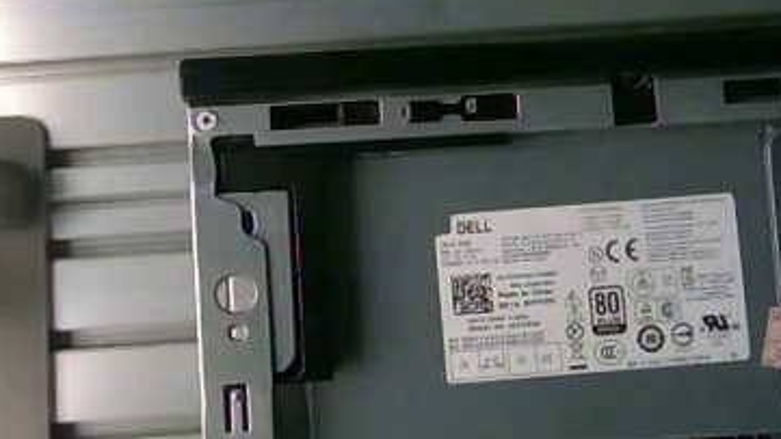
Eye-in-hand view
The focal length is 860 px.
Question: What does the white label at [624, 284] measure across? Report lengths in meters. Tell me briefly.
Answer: 0.041 m or so.

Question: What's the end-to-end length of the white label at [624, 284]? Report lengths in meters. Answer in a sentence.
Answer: It's about 0.077 m long.

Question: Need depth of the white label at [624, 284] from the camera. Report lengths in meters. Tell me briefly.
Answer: Somewhere near 0.216 m.

